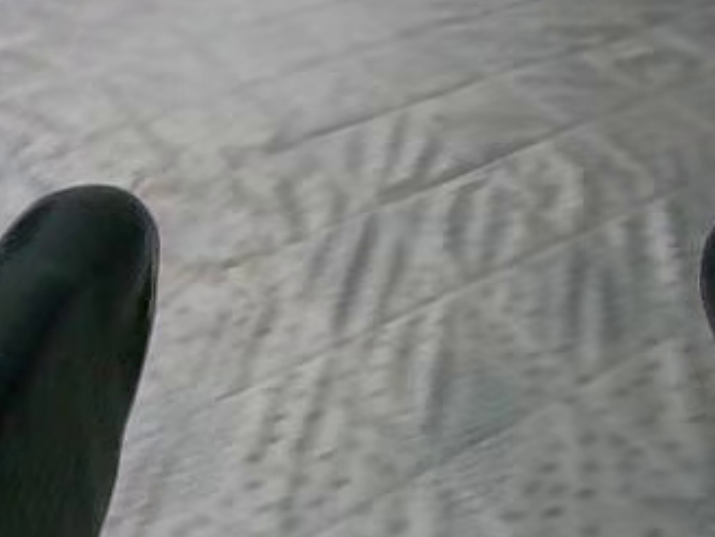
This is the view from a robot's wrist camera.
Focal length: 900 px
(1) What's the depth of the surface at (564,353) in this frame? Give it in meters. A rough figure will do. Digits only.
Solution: 0.38
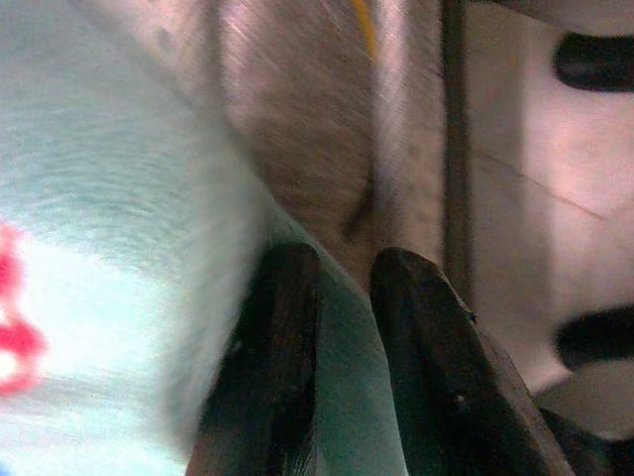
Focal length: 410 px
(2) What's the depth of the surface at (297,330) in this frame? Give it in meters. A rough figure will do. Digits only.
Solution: 0.07
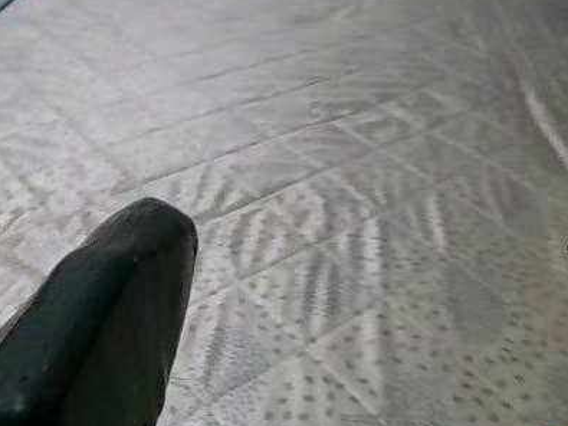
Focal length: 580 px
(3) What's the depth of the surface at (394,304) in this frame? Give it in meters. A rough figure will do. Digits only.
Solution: 0.40
